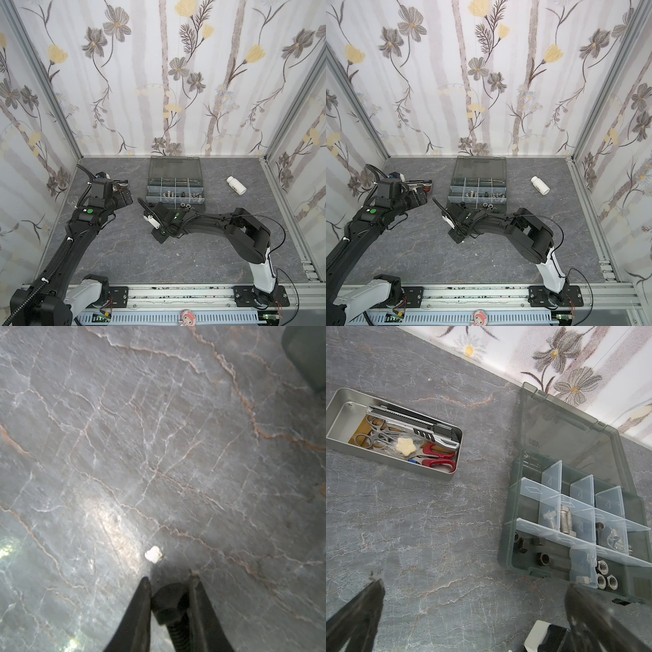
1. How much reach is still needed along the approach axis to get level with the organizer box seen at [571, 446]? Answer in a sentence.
Only counting the approach direction, the organizer box seen at [571, 446] is forward of the fingertip plane by 359 mm.
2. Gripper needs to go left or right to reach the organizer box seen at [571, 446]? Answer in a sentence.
To center on the organizer box seen at [571, 446], the arm must translate right.
